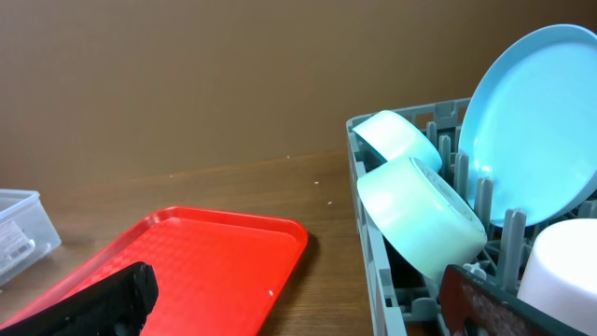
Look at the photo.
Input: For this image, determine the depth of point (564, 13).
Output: About 463 mm.
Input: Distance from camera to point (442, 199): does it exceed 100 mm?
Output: Yep.
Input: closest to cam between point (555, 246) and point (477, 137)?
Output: Point (555, 246).
